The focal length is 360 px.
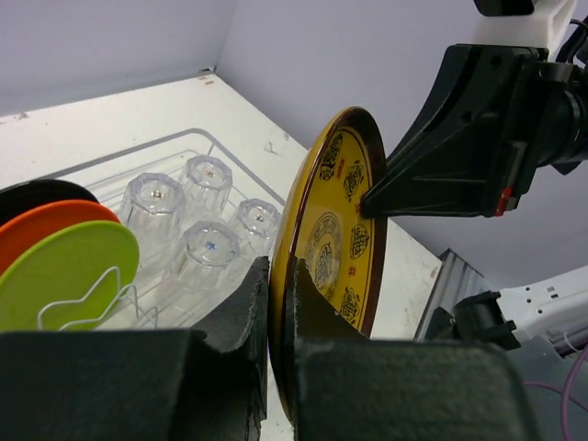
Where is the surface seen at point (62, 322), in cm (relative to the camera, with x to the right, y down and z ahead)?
(-23.1, 9.6, 34.3)

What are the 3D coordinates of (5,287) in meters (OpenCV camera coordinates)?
(-0.232, 0.050, 0.278)

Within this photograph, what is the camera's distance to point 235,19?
84.4 centimetres

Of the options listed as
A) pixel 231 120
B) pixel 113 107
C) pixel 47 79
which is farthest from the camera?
pixel 231 120

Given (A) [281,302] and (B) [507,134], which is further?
(B) [507,134]

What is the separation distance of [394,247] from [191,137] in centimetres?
46.6

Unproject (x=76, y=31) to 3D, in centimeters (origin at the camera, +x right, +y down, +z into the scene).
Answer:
(-35.0, -30.0, 55.5)

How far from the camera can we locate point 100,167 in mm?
544

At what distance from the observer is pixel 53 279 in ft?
1.027

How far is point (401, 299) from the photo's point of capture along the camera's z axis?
0.661 metres

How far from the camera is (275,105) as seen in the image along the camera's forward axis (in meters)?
0.891

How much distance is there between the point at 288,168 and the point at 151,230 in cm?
39.8

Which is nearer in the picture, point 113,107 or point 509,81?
point 509,81

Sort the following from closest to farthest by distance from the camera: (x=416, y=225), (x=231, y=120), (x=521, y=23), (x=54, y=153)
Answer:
(x=521, y=23) → (x=54, y=153) → (x=231, y=120) → (x=416, y=225)

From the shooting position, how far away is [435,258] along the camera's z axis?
2.611 feet

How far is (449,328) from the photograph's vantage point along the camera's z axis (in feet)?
1.851

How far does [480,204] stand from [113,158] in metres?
0.542

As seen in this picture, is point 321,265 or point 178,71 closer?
point 321,265

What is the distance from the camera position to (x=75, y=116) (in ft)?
1.926

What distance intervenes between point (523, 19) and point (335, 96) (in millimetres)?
626

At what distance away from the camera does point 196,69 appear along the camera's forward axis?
85.1 cm

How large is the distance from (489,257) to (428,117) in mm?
671

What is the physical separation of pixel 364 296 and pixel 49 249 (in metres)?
0.259
